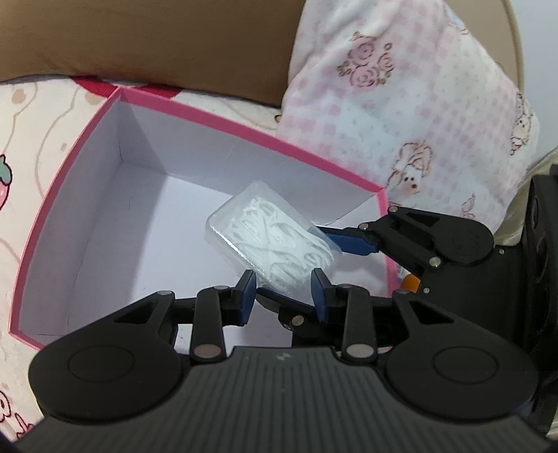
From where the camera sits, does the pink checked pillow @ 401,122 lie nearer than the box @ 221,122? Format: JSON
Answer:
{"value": false}
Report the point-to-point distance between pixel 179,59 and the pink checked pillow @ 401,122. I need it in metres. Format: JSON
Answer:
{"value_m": 0.310}
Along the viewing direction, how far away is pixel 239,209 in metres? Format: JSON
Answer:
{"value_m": 0.187}
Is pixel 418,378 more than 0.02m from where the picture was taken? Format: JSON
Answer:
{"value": true}
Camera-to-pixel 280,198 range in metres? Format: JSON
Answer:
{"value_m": 0.202}
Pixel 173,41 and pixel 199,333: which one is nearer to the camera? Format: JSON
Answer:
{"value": "pixel 199,333"}
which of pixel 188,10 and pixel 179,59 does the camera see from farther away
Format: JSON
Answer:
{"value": "pixel 179,59"}
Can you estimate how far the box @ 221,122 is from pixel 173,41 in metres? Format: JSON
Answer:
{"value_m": 0.170}
